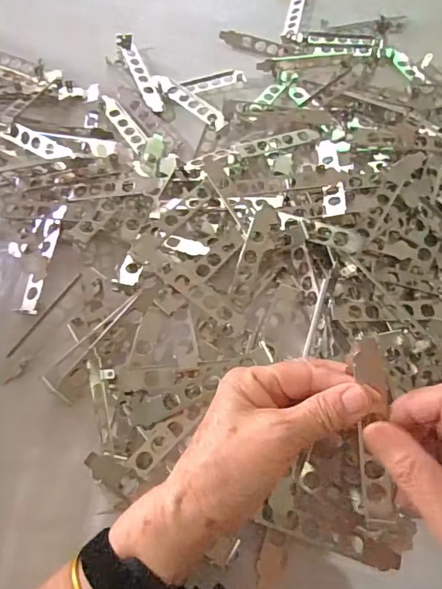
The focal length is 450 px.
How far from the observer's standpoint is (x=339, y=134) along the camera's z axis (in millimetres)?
488

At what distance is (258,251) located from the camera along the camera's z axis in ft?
1.34

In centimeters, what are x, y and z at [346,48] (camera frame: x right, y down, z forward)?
(15.9, -31.2, 57.2)

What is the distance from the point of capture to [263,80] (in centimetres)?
54.2

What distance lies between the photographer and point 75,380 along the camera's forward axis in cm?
36.1

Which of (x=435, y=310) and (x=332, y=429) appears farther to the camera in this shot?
(x=435, y=310)

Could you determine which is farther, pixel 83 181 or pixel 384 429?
pixel 83 181

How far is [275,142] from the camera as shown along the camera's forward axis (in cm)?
49.2

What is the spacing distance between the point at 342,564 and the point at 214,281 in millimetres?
237

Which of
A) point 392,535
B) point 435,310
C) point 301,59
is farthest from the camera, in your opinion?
point 301,59

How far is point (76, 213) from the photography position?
0.43 meters

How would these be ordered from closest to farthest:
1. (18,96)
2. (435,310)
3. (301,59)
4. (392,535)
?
1. (392,535)
2. (435,310)
3. (18,96)
4. (301,59)

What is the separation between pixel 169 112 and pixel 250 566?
45.1 centimetres

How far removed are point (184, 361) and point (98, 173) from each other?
8.41 inches

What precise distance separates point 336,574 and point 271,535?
0.173ft

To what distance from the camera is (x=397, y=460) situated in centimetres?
25.4

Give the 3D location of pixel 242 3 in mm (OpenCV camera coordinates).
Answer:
(30, -396, 612)

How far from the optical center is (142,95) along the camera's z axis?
1.696 feet

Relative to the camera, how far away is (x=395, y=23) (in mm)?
611

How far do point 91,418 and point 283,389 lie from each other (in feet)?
0.53

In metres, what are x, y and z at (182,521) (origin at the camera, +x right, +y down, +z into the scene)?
(-0.022, 0.128, 0.253)

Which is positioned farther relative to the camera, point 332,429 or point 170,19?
point 170,19

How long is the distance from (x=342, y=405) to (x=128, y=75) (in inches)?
18.01
